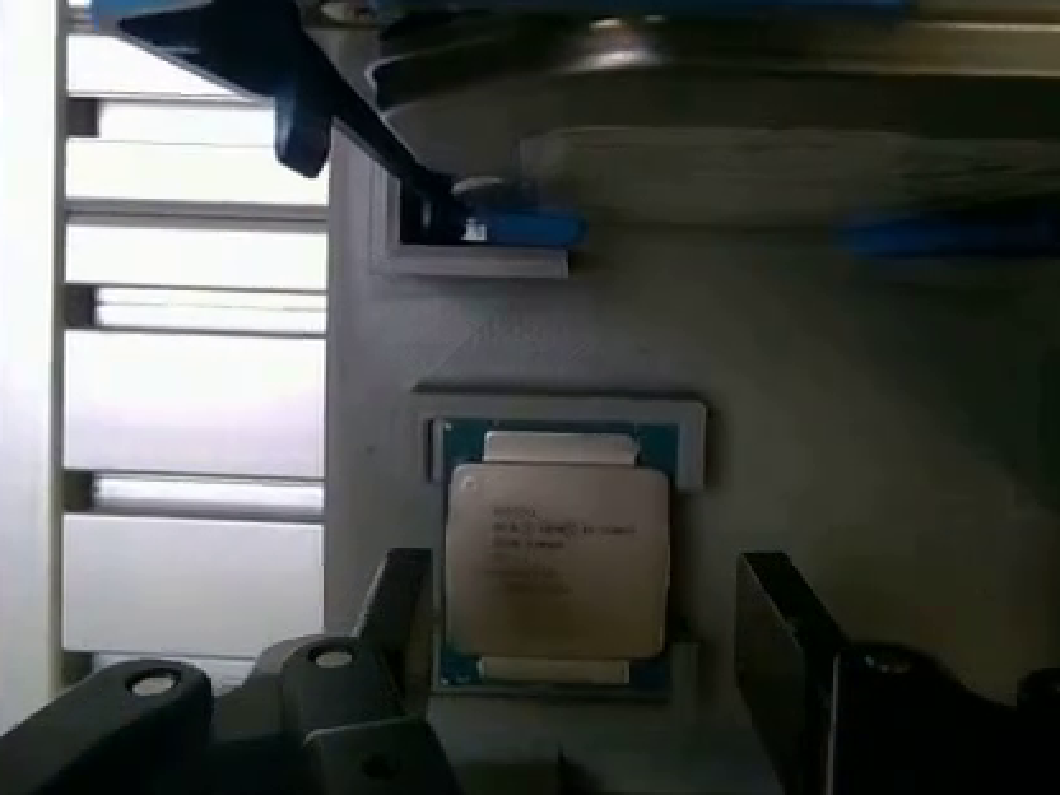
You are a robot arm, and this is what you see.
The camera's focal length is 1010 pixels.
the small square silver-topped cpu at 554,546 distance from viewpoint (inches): 7.3
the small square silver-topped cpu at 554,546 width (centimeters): 4.1
